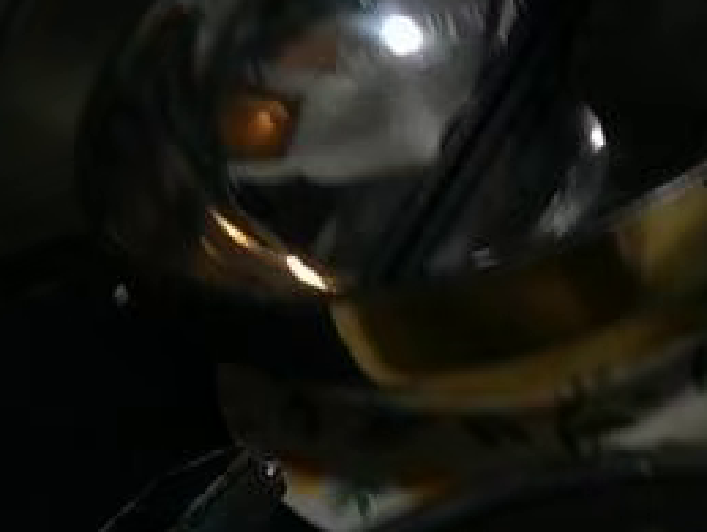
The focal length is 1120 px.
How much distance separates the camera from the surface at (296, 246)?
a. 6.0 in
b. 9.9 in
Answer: b. 9.9 in
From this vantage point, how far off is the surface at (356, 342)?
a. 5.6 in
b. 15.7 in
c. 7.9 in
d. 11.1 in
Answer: c. 7.9 in
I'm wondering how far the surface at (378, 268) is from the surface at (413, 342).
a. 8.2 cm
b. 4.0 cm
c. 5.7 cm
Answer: b. 4.0 cm
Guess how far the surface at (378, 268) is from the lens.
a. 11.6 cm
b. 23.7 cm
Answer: b. 23.7 cm
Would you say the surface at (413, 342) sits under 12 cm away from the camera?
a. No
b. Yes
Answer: a. No
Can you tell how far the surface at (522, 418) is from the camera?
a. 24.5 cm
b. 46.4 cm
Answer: a. 24.5 cm
